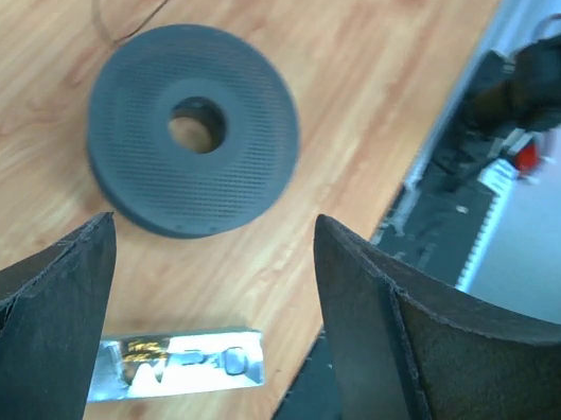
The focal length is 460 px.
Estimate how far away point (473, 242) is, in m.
0.548
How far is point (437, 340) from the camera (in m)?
0.067
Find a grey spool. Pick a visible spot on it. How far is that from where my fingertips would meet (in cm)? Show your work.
Where the fingertips would meet: at (213, 223), depth: about 14.9 cm
Grey spool: at (186, 70), depth: about 42.6 cm
Forward = object depth - fingertip depth = 42.6 - 14.9 = 27.7 cm
Right of the fingertips: about -2.8 cm
Down from the fingertips: about -11.0 cm
Total distance = sqrt(forward^2 + right^2 + down^2) = sqrt(27.7^2 + (-2.8)^2 + (-11.0)^2) = 29.9 cm
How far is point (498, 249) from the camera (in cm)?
56.1
